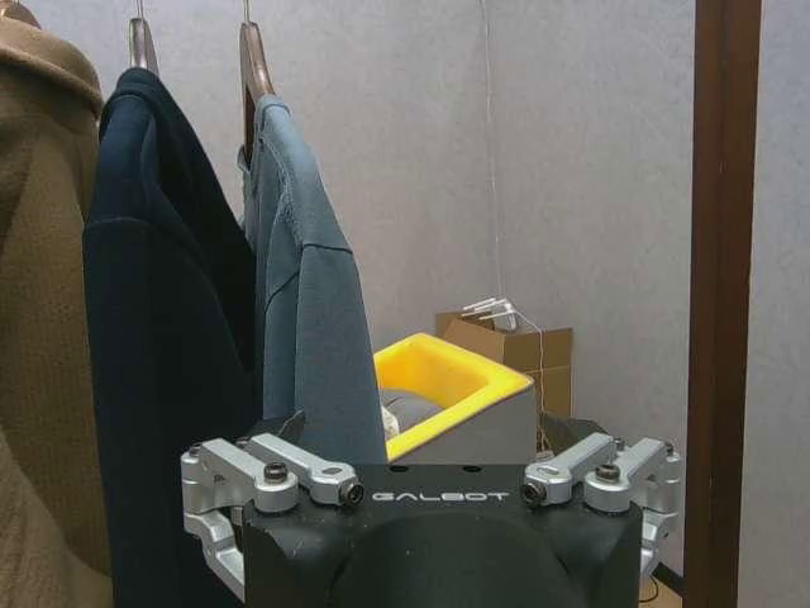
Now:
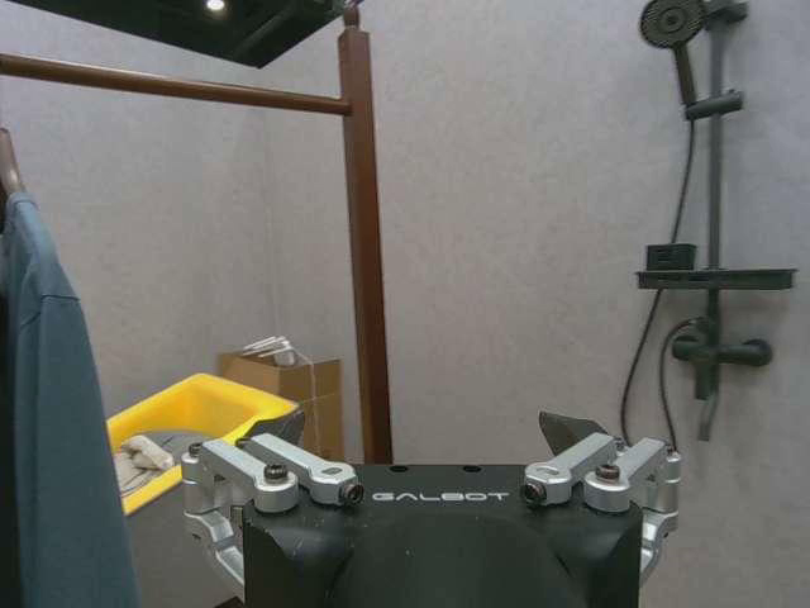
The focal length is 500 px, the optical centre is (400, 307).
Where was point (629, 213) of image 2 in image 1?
out of view
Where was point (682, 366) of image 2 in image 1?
out of view
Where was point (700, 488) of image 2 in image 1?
out of view
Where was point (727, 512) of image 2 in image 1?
out of view
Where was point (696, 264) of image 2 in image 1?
out of view
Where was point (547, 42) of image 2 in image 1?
out of view
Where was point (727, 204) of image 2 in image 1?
out of view
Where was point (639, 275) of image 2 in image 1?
out of view
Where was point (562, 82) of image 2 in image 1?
out of view
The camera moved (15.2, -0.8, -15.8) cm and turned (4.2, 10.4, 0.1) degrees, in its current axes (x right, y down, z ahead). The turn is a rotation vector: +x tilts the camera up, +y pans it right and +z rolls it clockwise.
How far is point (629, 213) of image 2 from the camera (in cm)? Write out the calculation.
Same point in image 1: out of view, so can't triangulate
Depth ≈ 124.2 cm
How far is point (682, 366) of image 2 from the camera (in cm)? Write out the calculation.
Same point in image 1: out of view, so can't triangulate
Depth ≈ 118.0 cm
